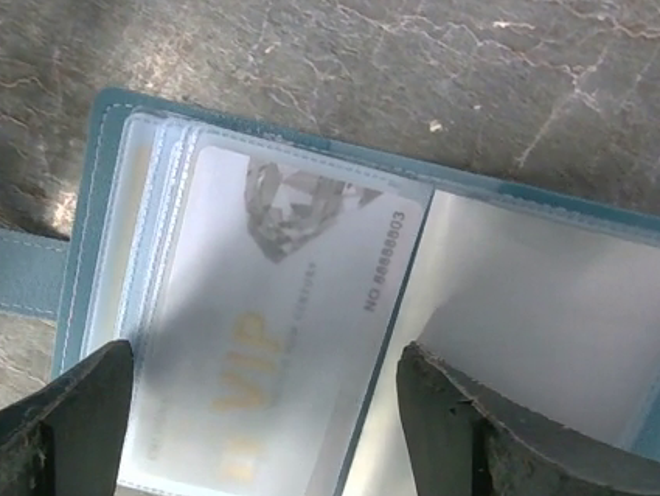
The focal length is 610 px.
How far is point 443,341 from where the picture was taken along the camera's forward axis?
149 millimetres

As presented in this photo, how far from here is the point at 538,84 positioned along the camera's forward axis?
0.153 m

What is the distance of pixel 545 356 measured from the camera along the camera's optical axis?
5.77 inches

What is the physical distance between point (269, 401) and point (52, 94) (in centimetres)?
9.5

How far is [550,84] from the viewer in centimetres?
15.3

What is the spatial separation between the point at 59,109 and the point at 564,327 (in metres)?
0.134

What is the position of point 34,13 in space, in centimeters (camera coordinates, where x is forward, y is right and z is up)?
(14.6, -7.3, 5.8)

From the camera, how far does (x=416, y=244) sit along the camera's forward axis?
0.481 ft

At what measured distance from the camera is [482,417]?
0.319 ft

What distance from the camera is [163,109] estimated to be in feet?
0.490

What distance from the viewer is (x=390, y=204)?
143 millimetres

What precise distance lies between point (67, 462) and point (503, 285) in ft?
0.332

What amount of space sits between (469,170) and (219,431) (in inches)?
3.58

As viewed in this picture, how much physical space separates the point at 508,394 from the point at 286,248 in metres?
0.064

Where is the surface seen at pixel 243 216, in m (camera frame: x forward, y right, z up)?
(0.140, -0.020, 0.007)

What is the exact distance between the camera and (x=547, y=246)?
14.4 centimetres

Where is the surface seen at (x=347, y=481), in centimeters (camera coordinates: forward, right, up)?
(15.8, 0.4, -6.1)
